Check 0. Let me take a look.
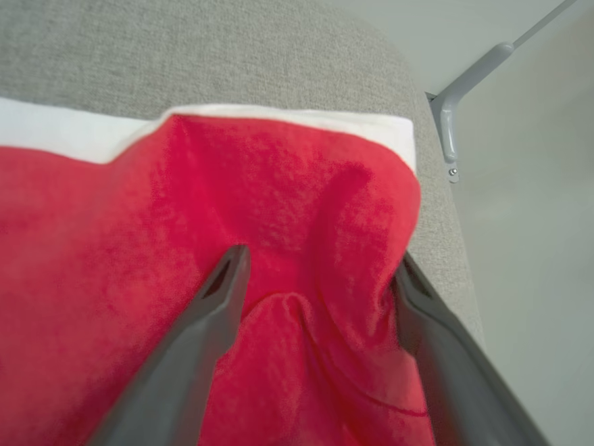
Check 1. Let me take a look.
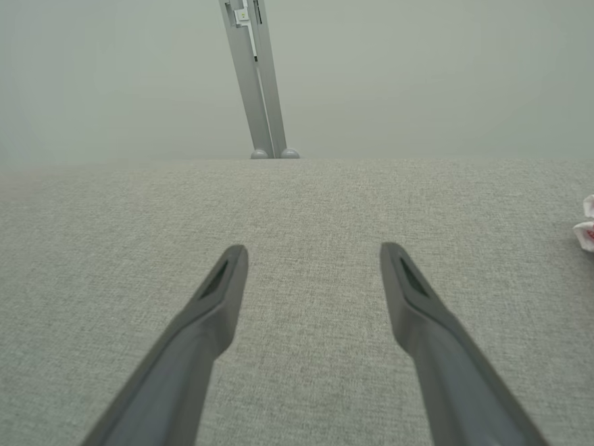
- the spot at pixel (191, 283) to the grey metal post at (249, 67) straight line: 52.5 centimeters.
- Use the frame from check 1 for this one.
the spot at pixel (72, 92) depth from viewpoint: 73.9 centimeters.
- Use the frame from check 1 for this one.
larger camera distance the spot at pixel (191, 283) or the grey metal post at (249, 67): The grey metal post at (249, 67).
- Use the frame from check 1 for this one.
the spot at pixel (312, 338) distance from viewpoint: 17.1 centimeters.
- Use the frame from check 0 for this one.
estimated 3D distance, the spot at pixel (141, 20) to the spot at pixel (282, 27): 8.6 centimeters.
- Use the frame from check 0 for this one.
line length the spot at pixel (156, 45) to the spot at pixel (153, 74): 1.8 centimeters.
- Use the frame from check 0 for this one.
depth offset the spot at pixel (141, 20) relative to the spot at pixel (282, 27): -4.9 centimeters.
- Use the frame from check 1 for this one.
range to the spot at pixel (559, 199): 24.4 centimeters.
